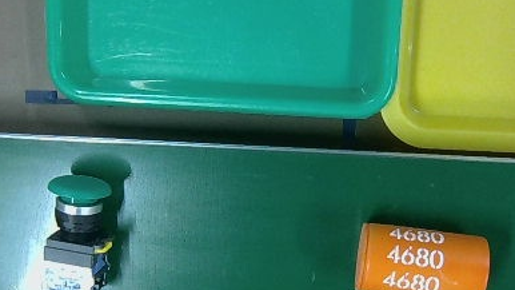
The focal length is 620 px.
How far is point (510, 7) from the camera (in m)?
0.455
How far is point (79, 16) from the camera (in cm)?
45.5
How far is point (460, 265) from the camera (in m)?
0.400
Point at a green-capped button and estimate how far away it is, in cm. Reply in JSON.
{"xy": [78, 190], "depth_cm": 40.8}
